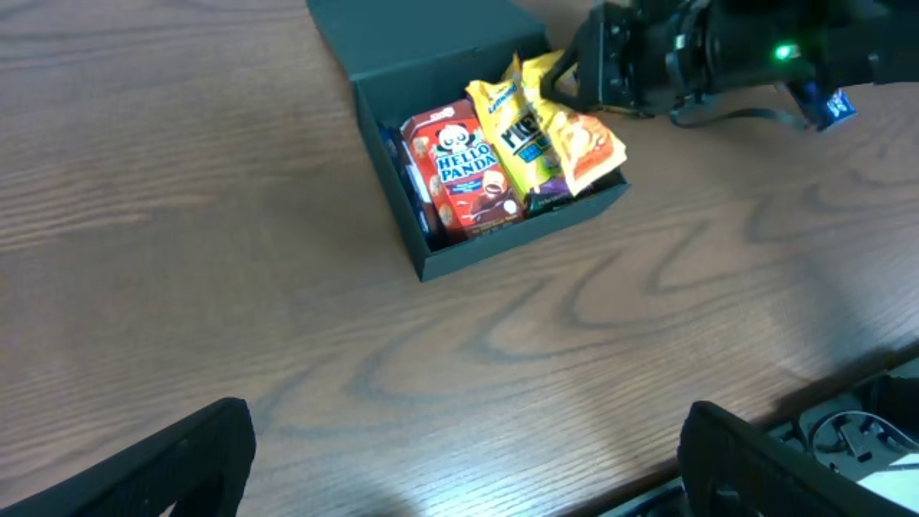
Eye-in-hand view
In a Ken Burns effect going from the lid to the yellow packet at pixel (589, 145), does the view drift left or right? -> Right.
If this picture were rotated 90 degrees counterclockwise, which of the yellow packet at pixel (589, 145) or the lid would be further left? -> The lid.
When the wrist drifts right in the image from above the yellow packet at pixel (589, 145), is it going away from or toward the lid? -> Away from.
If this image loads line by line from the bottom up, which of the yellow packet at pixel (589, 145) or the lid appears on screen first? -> The yellow packet.
